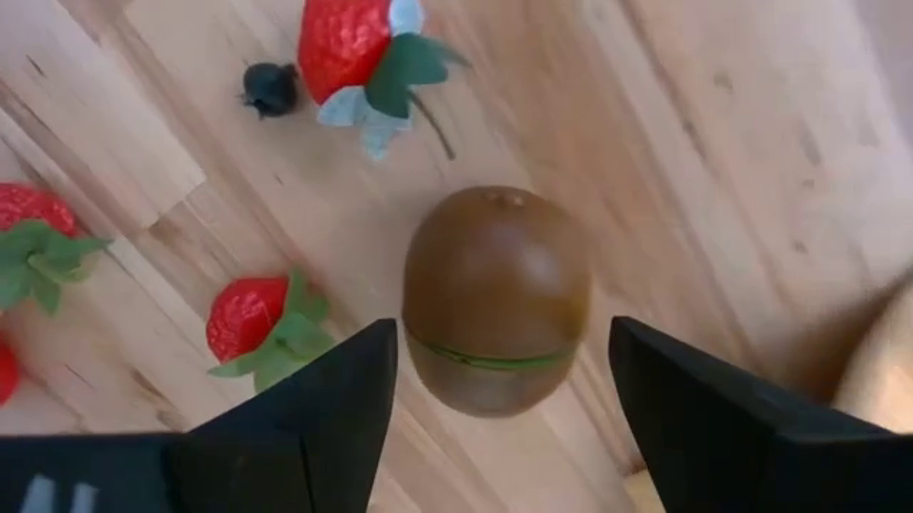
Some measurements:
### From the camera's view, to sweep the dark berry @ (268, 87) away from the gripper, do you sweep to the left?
yes

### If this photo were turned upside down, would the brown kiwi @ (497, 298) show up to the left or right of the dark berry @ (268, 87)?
left

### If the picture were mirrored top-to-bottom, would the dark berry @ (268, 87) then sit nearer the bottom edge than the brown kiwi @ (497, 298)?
yes

